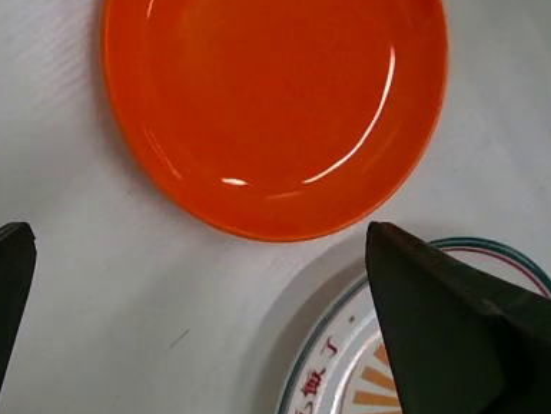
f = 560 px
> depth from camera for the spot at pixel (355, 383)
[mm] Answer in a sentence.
It's about 270 mm away.
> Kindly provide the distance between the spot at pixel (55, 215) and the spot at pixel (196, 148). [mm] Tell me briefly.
60 mm or so.
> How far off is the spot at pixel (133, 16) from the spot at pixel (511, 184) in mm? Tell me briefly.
About 208 mm.
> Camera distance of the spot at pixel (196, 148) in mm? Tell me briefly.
Roughly 218 mm.
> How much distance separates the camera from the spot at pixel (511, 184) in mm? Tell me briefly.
Close to 300 mm.
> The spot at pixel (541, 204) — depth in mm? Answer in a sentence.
It's about 311 mm away.
